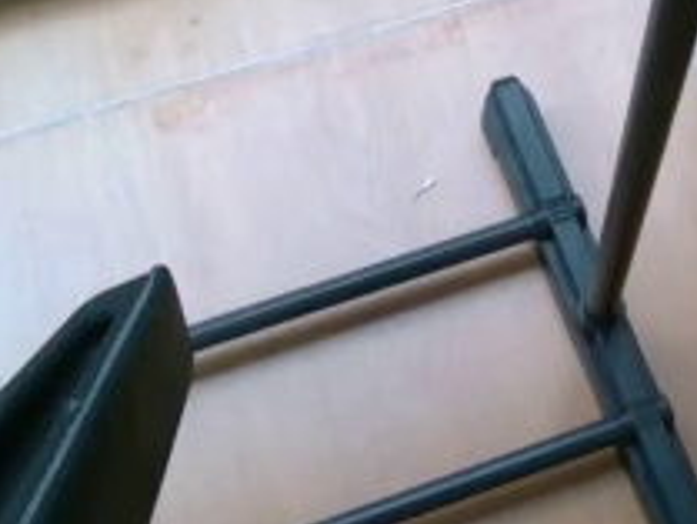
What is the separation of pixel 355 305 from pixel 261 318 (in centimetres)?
6.8

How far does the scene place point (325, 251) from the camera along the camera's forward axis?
79.1cm

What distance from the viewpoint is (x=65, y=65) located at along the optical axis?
872 mm

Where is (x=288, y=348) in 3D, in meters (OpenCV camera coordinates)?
(-0.040, 0.061, 0.773)

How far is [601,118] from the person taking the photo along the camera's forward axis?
0.803m

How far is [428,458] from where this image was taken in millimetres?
729

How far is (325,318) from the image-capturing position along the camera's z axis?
0.777 metres

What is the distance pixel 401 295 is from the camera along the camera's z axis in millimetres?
779

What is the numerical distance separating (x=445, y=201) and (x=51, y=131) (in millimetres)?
293

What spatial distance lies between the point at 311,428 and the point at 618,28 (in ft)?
1.264

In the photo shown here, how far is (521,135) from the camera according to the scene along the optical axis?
0.793 meters

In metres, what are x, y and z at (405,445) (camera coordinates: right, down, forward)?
(0.039, 0.124, 0.735)

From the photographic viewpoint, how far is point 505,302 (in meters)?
0.773

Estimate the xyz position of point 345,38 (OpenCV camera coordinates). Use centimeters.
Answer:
(0.0, -17.1, 86.3)

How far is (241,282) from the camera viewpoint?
0.789 metres

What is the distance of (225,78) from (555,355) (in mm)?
326

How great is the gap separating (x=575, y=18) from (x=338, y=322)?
303mm

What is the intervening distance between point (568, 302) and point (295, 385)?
0.653 ft
